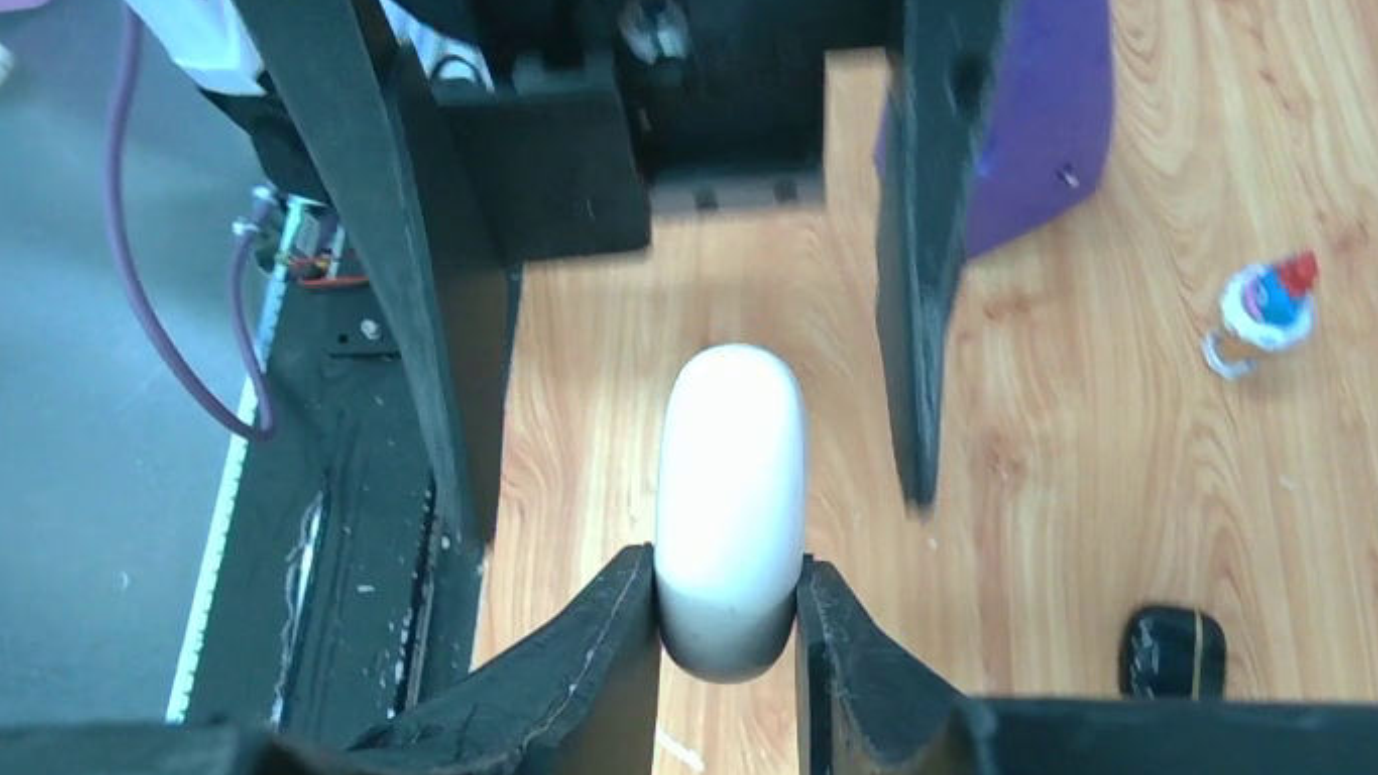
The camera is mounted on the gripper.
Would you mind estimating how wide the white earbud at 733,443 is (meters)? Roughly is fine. Around 0.02 meters across.
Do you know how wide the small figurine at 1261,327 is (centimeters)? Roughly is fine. Somewhere near 4 centimeters.
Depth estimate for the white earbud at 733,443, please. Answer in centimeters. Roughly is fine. The depth is 12 centimeters.
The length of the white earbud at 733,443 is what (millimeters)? 50 millimeters.
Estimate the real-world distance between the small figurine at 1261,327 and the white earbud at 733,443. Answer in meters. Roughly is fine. Straight line: 0.36 meters.
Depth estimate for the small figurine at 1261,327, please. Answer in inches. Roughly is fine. I'd estimate 16 inches.
